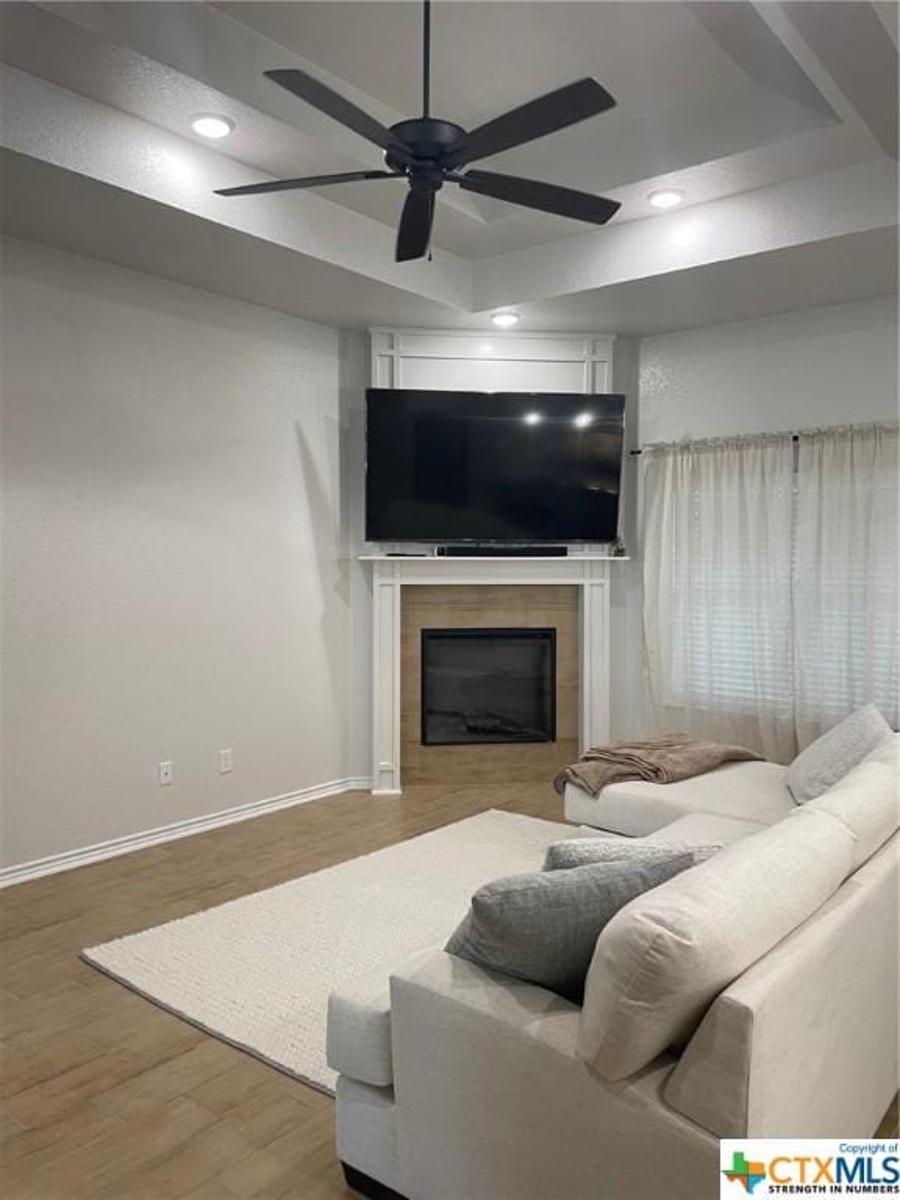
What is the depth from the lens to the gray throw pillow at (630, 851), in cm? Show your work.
Edges: (545, 854), (717, 850)
Physical size parallel to the image plane ≈ 37.8 cm
Size in pixels = sqrt((717 - 545)^2 + (854 - 850)^2) = 172 px
Focal length ≈ 910 px
Depth = focal length * physical size / size in pixels = 910 * 37.8 / 172 = 200.0 cm
